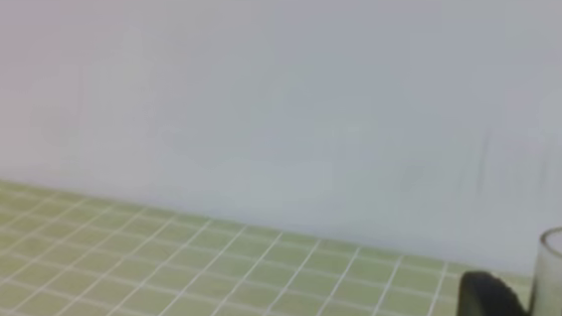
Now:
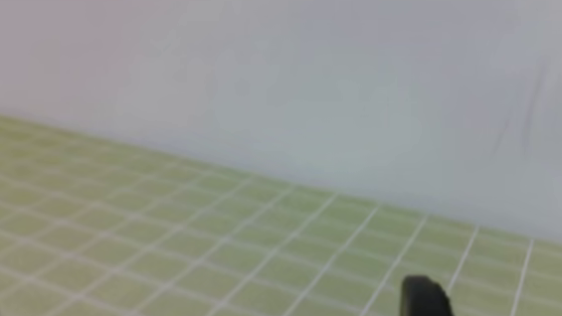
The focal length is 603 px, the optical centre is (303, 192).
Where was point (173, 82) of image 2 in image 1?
[164, 149]
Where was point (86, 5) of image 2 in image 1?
[76, 85]
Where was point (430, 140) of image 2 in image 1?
[397, 190]
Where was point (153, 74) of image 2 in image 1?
[145, 142]
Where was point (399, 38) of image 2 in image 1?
[361, 106]
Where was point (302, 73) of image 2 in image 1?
[279, 137]
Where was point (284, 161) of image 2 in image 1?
[271, 212]
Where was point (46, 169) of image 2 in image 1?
[58, 241]
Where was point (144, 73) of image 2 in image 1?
[136, 141]
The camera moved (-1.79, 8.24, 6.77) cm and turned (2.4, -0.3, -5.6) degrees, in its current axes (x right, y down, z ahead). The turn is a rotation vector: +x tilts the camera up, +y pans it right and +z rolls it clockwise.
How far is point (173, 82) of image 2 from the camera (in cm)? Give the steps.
Match in image 1: (164, 149)
Lens distortion: small
With the camera's turn undone = (164, 149) rotated by (-2.4, 0.3, 5.6) degrees = (171, 161)
Parallax in y = 161 - 82 = 79 px
Pixels from centre = 161 - 192 = -31 px
Depth = (focal length · move down - pixels from centre · move ahead) / parallax = (603 · 8.24 - (-31) · 6.77) / 79 = (4968.72 - (-209.87)) / 79 = 5178.59 / 79 = 65.6 cm
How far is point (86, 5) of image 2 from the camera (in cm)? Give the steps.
Match in image 1: (76, 85)
Lens distortion: small
With the camera's turn undone = (76, 85) rotated by (-2.4, 0.3, 5.6) degrees = (91, 90)
Parallax in y = 90 - 5 = 85 px
Pixels from centre = 90 - 192 = -102 px
Depth = (focal length · move down - pixels from centre · move ahead) / parallax = (603 · 8.24 - (-102) · 6.77) / 85 = (4968.72 - (-690.54)) / 85 = 5659.26 / 85 = 66.6 cm
